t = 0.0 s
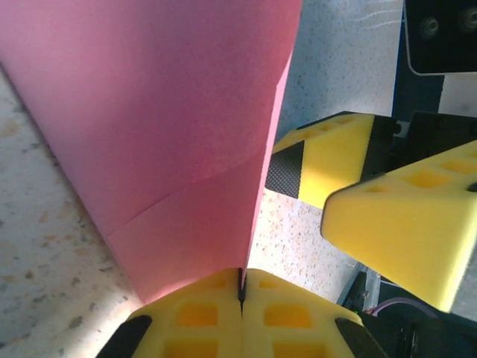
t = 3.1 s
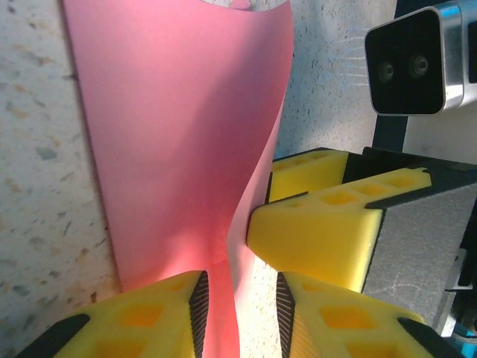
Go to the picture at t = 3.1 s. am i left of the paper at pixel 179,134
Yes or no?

No.

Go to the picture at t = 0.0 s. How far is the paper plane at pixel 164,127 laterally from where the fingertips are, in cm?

2.4 cm left.

